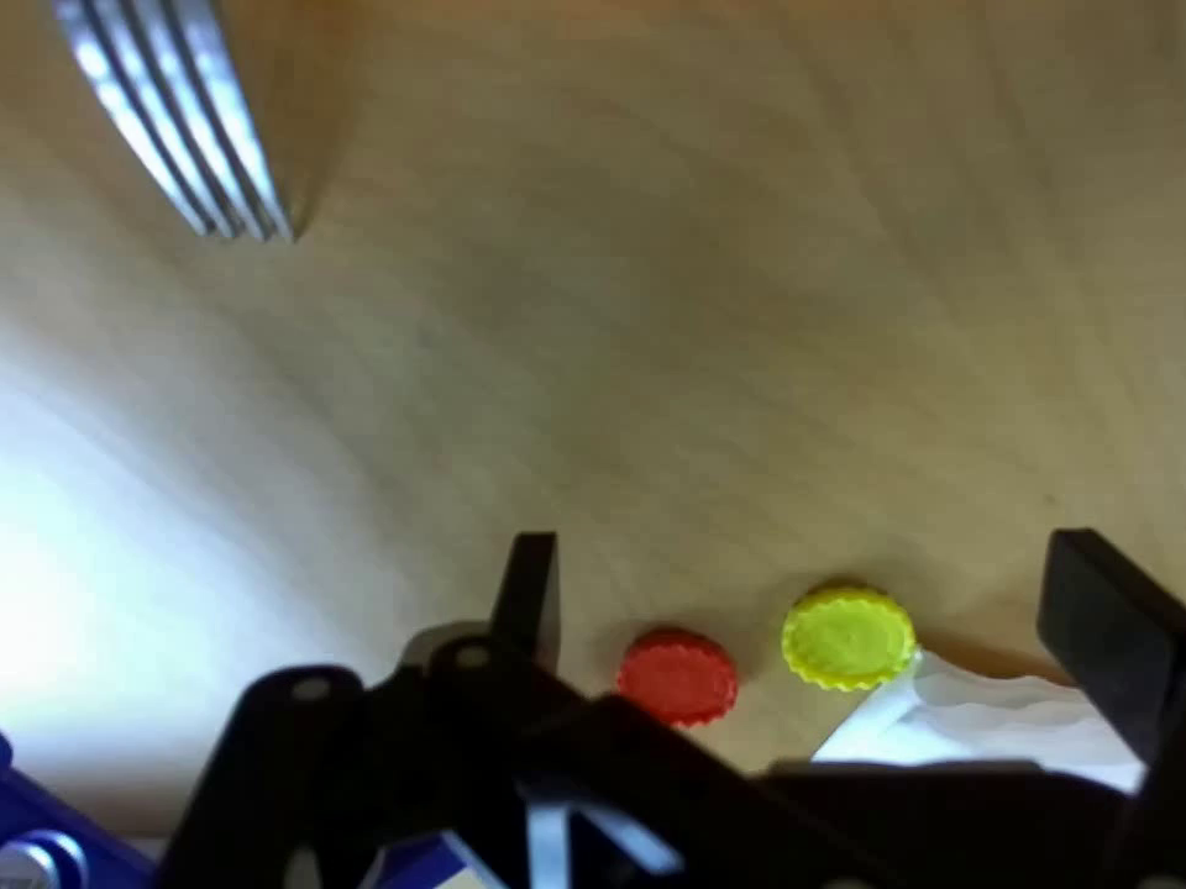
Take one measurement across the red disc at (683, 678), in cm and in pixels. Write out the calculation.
Physical size ≈ 3.3 cm
Opposite edges: (631, 644), (730, 709)
Apparent size = √((730 - 631)² + (709 - 644)²) = 118 px
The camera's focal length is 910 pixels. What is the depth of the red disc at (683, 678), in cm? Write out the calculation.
Depth = focal length · physical size / apparent size = 910 · 3.3 / 118 = 25.4 cm
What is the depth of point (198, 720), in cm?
28.3
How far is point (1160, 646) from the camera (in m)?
0.127
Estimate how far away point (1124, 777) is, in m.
0.230
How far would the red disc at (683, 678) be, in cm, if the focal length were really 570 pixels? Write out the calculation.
Depth = focal length · physical size / apparent size = 570 · 3.3 / 118 = 15.9 cm
